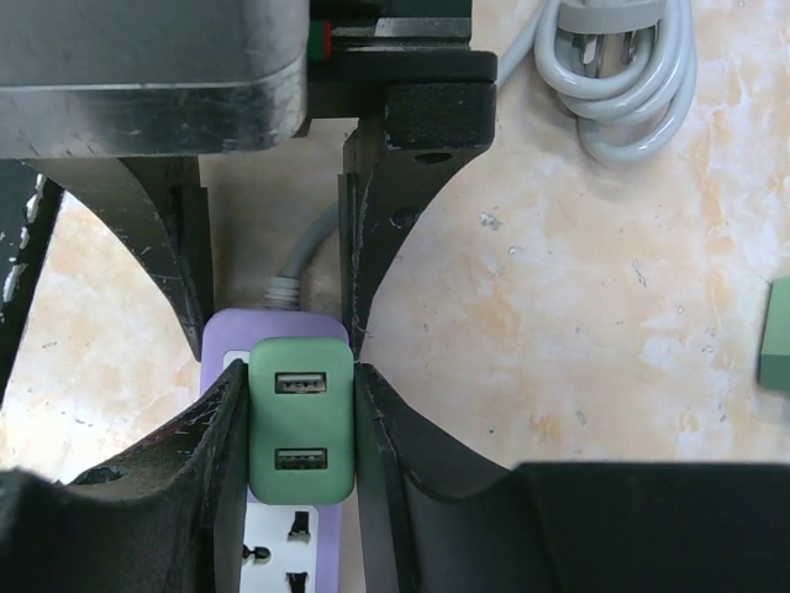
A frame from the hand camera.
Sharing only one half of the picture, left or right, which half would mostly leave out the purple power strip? right
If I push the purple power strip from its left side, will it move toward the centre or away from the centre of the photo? toward the centre
